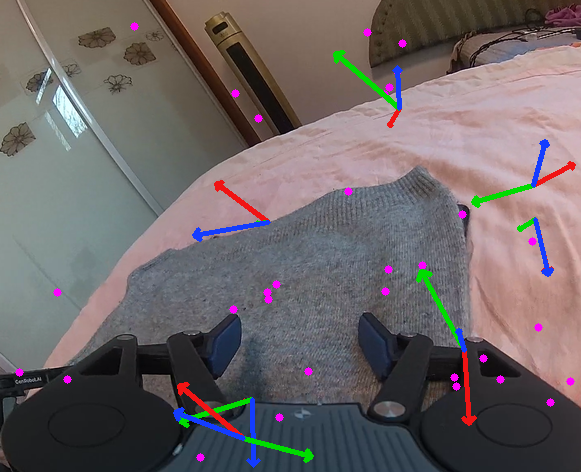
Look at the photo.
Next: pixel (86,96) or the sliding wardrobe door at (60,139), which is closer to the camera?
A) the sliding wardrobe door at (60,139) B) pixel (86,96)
A
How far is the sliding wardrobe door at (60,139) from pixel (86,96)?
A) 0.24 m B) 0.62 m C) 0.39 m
A
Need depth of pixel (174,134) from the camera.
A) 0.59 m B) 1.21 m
B
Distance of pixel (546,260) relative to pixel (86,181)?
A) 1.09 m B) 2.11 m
A
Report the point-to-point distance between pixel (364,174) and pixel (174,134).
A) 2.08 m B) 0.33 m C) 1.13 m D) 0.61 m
C
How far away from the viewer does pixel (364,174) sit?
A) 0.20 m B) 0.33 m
B
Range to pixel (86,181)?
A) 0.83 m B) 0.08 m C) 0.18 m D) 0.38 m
A
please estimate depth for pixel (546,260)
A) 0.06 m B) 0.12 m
B
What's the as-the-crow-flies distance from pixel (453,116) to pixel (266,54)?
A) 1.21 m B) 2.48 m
A
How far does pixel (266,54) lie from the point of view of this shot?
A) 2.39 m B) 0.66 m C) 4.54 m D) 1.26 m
D
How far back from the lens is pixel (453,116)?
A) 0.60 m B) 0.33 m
B
